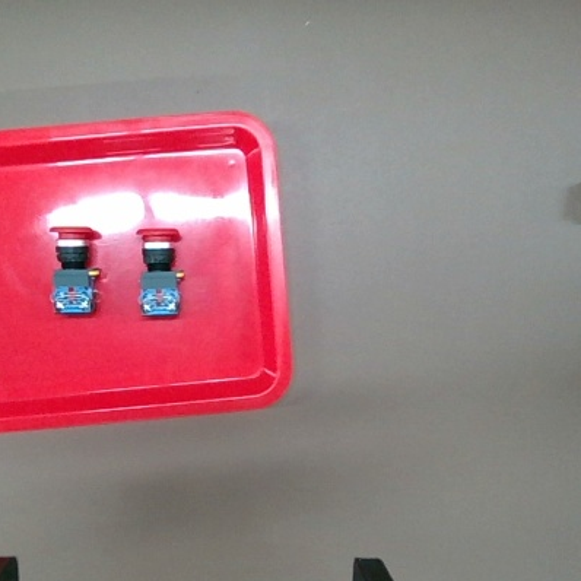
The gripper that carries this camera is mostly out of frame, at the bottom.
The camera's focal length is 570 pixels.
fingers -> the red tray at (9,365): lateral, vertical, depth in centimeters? Reaching the red tray at (9,365) means the fingers travel 19.3 cm left, 2.1 cm up and 37.3 cm forward.
